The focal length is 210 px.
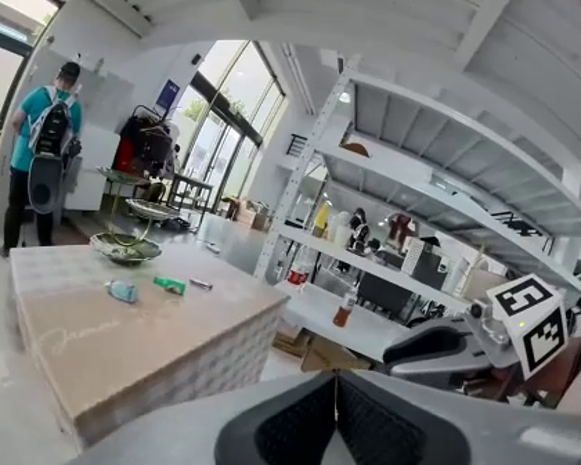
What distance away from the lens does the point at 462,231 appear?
1044 mm

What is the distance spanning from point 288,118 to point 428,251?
22.174 ft

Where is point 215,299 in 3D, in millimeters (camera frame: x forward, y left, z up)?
(629, 238, -199)

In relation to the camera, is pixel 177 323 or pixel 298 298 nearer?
pixel 177 323

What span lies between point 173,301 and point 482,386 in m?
0.668

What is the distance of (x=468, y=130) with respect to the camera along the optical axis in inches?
31.40

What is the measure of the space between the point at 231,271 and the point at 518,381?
0.942 m

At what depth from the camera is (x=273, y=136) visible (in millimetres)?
6294

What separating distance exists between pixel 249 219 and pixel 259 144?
2.326m

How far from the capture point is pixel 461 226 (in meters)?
0.998

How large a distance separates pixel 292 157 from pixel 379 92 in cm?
638.5

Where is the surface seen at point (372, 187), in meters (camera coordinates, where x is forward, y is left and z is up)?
(1.234, -0.496, 0.292)

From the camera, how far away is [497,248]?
0.930 metres

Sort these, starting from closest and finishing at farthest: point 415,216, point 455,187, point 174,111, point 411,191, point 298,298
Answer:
1. point 411,191
2. point 298,298
3. point 415,216
4. point 174,111
5. point 455,187

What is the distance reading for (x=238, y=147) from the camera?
5.772 metres

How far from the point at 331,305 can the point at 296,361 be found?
481 millimetres

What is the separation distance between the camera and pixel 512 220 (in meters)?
4.070

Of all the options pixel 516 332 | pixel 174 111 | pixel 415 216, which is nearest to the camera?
pixel 516 332

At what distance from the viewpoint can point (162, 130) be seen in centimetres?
285.9

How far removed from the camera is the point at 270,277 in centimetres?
273.5

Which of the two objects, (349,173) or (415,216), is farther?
(415,216)

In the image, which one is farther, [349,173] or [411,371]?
[349,173]

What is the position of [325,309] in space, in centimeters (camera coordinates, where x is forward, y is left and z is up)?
(114.1, -19.4, -44.2)
